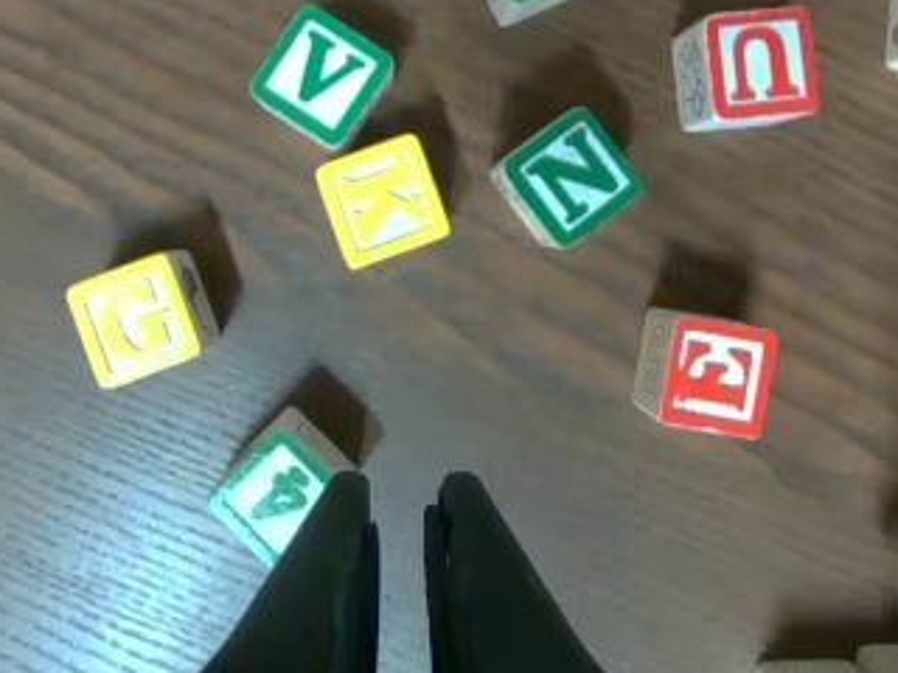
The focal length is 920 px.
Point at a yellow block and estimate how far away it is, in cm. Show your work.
Pixel: (377, 186)
Opposite edges: (364, 149), (401, 255)
Span in the image = sqrt((401 - 364)^2 + (255 - 149)^2) = 112 px
Real span: about 3.1 cm
Depth = focal length * real span / span in the image = 920 * 3.1 / 112 = 25.5 cm
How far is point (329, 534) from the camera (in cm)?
7.8
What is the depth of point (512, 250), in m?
0.281
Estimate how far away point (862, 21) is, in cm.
28.4
